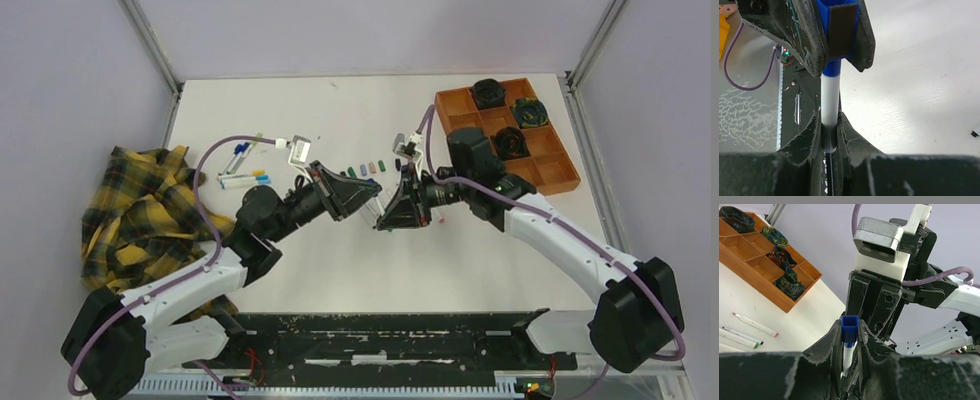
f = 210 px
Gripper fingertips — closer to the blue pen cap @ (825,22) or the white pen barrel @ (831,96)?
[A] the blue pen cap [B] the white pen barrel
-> B
